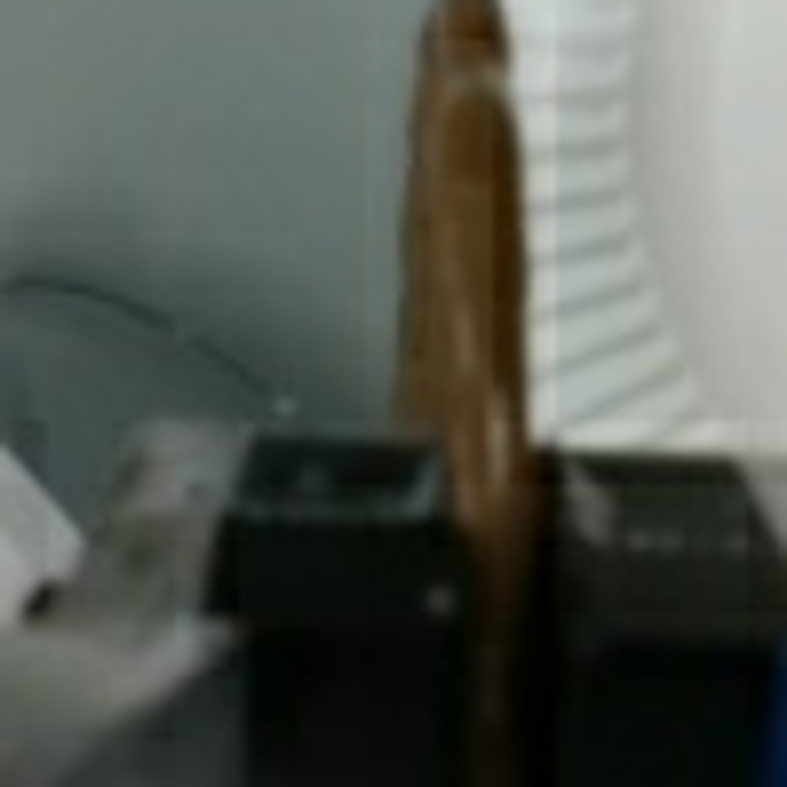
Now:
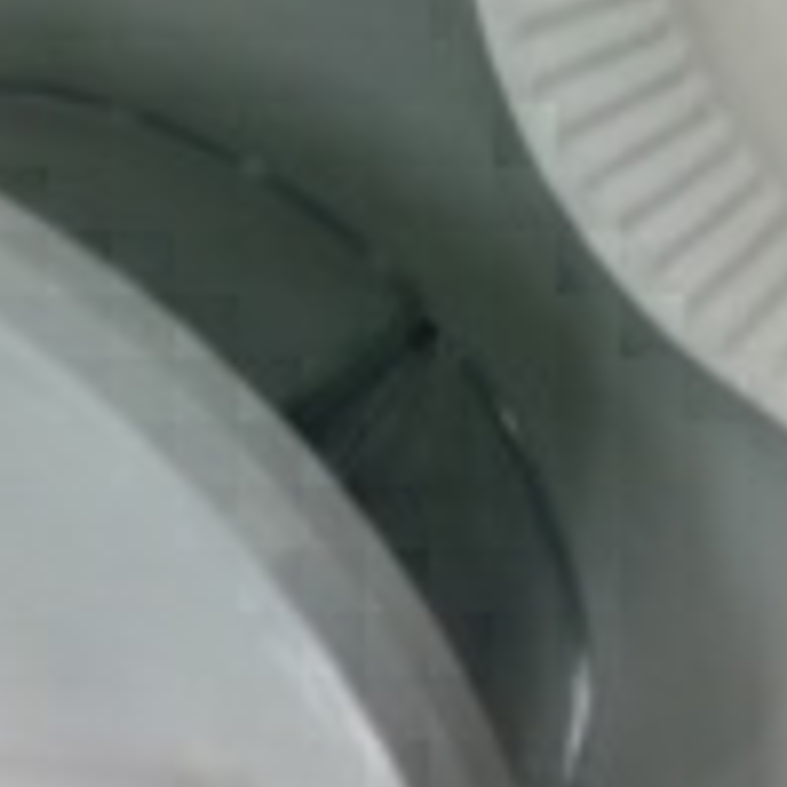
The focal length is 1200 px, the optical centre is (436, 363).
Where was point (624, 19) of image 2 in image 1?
[596, 279]
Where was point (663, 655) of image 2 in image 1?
out of view
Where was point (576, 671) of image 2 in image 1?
out of view
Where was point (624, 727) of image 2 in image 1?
out of view
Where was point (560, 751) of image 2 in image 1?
out of view
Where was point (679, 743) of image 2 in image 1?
out of view
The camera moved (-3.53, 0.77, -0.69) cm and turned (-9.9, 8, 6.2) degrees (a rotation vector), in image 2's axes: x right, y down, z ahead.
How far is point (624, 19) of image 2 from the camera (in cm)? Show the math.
Same point in image 1: (596, 279)
Lens distortion: small
Corrected for the turn = (596, 279) rotated by (9.9, -8, -6.2) degrees = (408, 59)
Parallax in x = 408 − 624 = -216 px
Pixels from centre = 408 − 436 = -28 px
Depth = (focal length × move right − pixels from centre × move ahead) ÷ parallax = (1200 × (-3.53) − (-28) × (-0.69)) ÷ (-216) = (-4236 − 19.32) ÷ (-216) = -4255.32 ÷ (-216) = 19.7 cm
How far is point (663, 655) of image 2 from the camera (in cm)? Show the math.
Same point in image 1: out of view, so can't triangulate
Depth by eye ≈ 25.0 cm
